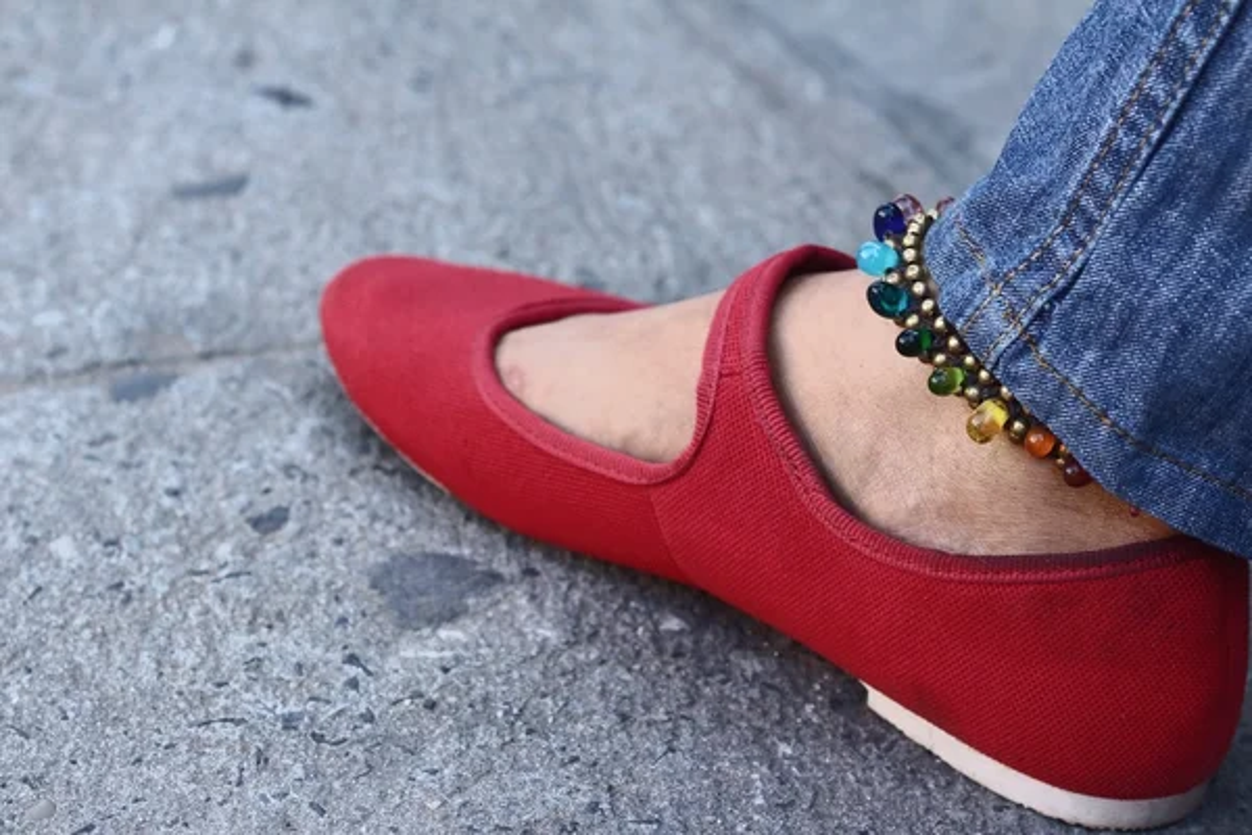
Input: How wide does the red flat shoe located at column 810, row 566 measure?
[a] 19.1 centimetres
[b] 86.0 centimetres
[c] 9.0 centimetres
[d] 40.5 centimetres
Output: c
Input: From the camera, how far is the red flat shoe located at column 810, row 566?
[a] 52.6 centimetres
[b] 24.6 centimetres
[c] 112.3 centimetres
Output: a
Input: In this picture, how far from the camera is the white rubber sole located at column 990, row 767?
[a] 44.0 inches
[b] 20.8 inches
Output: b
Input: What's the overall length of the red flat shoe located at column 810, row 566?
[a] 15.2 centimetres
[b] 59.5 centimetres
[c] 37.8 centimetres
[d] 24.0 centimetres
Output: d
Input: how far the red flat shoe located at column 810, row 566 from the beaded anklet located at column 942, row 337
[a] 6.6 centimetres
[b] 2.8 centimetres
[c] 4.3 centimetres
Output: a
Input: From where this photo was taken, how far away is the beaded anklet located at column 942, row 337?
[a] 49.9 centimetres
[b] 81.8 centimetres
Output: a
